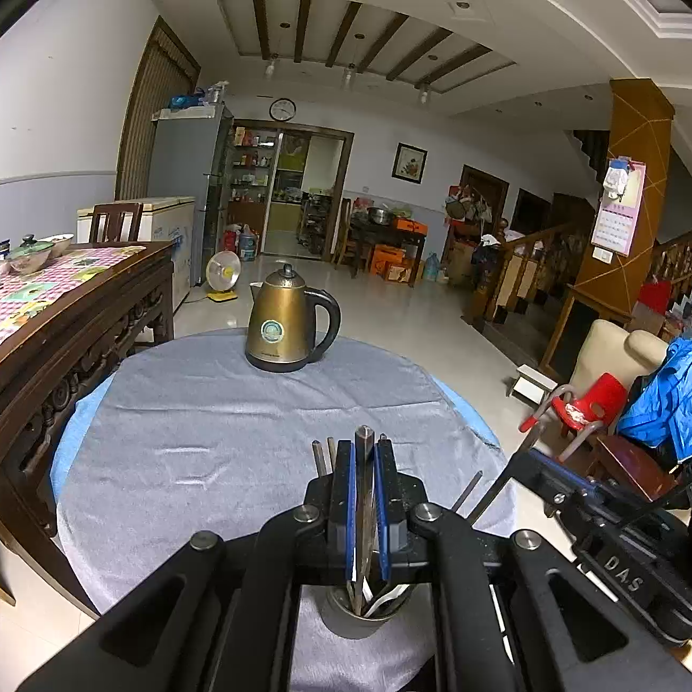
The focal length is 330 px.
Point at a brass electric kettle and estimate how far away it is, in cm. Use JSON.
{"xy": [288, 325], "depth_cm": 69.9}
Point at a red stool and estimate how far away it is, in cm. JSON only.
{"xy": [588, 405], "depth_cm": 151.9}
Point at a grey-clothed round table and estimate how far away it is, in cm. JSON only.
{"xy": [200, 426], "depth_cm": 52.5}
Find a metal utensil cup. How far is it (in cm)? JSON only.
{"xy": [363, 623], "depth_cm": 23.1}
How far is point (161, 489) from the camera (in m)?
0.390
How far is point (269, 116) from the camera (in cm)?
347.2
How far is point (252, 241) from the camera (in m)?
4.077
